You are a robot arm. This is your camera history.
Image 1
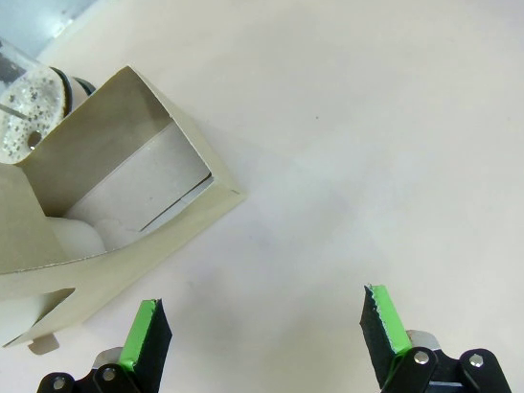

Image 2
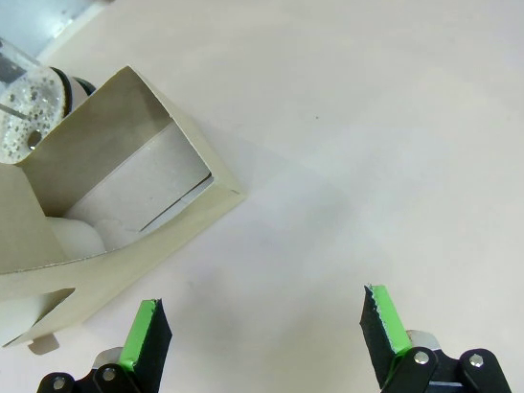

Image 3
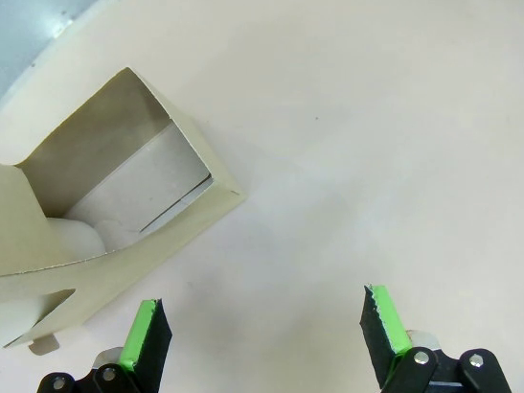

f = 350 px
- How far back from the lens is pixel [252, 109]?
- 0.255 metres
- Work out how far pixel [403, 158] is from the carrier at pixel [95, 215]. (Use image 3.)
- 0.241 metres
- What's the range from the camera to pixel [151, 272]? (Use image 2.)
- 0.247 metres
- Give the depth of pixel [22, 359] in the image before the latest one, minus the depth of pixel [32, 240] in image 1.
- 0.118 metres
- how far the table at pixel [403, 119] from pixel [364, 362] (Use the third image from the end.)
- 0.179 metres
